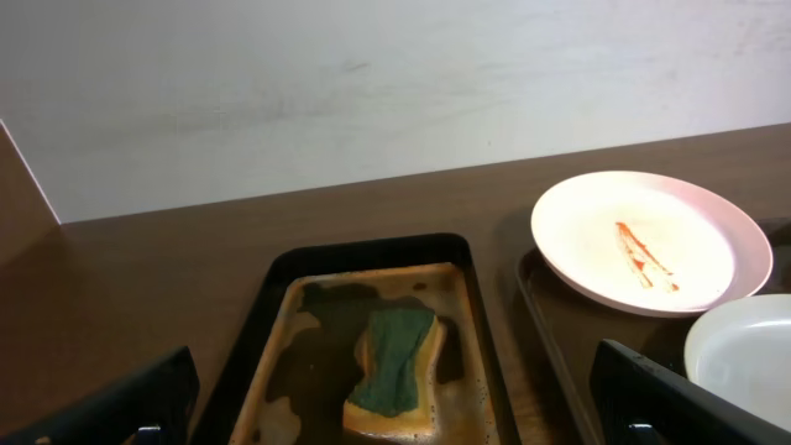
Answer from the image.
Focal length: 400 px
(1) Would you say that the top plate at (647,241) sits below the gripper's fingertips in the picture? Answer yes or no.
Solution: No
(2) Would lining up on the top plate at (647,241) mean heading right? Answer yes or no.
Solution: Yes
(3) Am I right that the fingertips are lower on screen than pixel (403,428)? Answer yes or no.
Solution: No
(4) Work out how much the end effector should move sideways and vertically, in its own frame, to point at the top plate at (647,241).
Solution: Right: 23.5 cm, down: 10.7 cm
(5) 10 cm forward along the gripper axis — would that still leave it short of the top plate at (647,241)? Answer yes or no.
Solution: Yes
